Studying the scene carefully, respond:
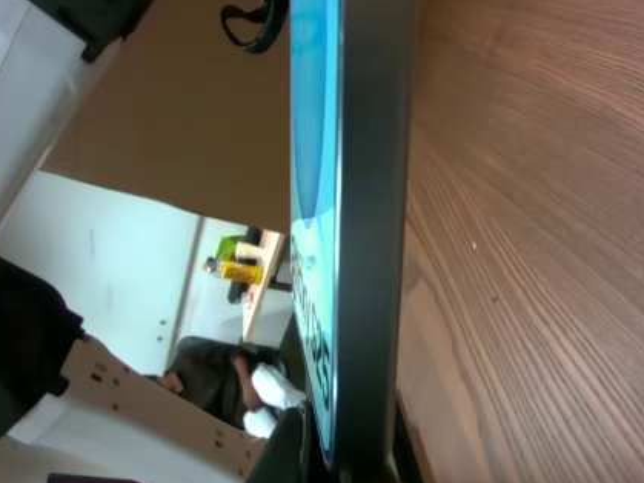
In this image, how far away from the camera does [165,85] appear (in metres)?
0.724

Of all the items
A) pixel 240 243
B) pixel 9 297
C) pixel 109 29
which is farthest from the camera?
pixel 240 243

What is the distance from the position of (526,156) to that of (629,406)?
0.728ft

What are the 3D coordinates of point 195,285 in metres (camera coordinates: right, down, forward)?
(-0.512, 0.178, 2.033)

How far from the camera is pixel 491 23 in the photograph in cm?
53.4

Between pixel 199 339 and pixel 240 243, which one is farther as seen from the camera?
pixel 199 339

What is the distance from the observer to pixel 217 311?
2.087 meters

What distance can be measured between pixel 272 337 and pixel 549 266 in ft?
6.107

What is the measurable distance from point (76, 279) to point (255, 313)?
0.739 metres

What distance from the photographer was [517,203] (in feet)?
1.391

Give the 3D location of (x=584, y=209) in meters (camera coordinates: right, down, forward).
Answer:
(0.185, -0.022, 0.348)

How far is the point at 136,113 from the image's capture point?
735 mm

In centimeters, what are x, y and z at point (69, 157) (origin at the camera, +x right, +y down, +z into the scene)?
(-37.7, -12.5, 74.5)

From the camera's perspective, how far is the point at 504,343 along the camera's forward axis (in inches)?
15.71

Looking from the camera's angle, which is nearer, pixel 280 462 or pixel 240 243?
pixel 280 462

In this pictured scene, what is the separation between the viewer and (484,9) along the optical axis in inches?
21.93

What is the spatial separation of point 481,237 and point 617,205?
0.151m

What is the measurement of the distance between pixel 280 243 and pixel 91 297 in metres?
0.843

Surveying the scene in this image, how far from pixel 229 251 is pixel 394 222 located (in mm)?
1832

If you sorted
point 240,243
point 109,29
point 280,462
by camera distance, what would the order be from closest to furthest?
point 280,462 → point 109,29 → point 240,243

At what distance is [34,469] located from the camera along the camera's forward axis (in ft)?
6.894

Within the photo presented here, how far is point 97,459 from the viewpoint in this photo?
0.330 m

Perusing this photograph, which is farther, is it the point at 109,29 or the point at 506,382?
the point at 506,382
